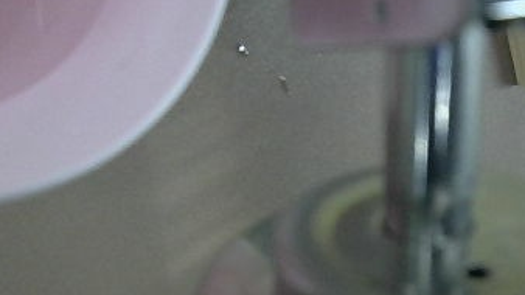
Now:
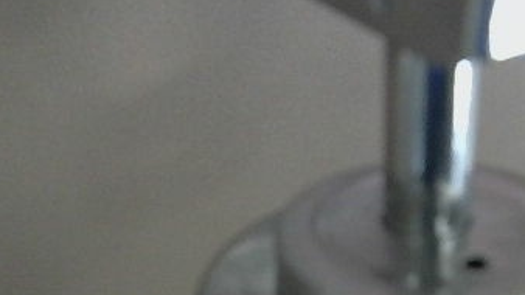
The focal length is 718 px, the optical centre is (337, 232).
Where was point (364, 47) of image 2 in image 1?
hidden
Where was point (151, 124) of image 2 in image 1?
out of view
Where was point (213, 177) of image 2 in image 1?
out of view
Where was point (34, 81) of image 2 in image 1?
out of view
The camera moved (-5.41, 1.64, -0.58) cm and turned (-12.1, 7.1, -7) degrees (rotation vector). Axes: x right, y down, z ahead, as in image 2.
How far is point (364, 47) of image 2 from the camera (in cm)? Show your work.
Same point in image 1: hidden, so can't triangulate
Depth ≈ 27.8 cm
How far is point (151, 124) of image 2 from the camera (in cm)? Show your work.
Same point in image 1: out of view, so can't triangulate
Depth ≈ 23.7 cm
